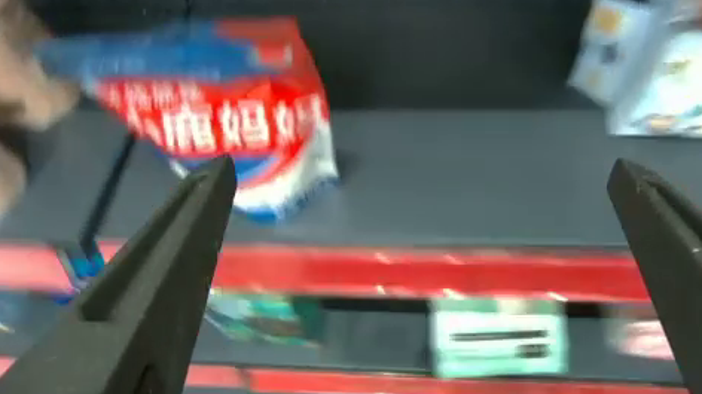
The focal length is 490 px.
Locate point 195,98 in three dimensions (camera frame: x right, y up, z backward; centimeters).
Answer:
(-9.6, 6.1, -31.8)

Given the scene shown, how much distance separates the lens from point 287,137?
1.089ft

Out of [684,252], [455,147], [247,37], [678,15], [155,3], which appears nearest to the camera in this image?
[684,252]

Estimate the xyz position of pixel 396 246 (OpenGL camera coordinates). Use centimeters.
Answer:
(3.5, -3.7, -37.1)

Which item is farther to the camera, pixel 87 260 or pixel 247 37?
pixel 87 260

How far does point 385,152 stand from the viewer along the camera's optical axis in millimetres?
426

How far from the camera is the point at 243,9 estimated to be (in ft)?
1.918

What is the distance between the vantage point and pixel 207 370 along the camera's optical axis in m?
0.804

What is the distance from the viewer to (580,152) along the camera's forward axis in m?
0.398

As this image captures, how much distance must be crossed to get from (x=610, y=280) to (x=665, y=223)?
11.17 inches

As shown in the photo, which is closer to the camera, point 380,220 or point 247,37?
point 247,37

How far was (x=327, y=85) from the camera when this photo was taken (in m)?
0.484

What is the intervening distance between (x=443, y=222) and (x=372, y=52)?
21.5 cm

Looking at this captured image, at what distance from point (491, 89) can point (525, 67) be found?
0.045 m

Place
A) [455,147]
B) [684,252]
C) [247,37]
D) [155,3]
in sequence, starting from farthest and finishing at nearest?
[155,3] > [455,147] > [247,37] > [684,252]

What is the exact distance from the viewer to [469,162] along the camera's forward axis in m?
0.407

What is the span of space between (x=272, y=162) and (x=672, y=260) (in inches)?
11.02

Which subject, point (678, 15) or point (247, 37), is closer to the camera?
point (247, 37)

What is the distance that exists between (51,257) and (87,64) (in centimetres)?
21.7

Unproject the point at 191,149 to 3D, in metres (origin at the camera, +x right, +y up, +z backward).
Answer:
(-0.108, 0.032, -0.347)

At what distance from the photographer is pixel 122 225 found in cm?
42.4

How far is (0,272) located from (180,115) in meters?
0.269

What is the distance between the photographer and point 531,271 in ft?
1.172
